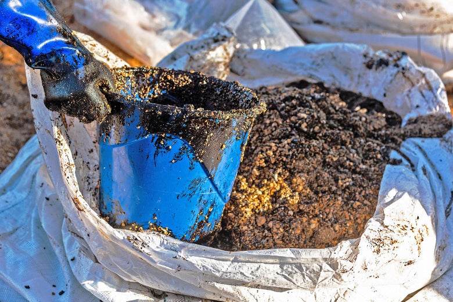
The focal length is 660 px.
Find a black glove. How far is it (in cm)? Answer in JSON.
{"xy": [80, 92], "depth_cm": 109.3}
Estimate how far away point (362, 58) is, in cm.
162.4
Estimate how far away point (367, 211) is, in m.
1.353
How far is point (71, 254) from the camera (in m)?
1.284
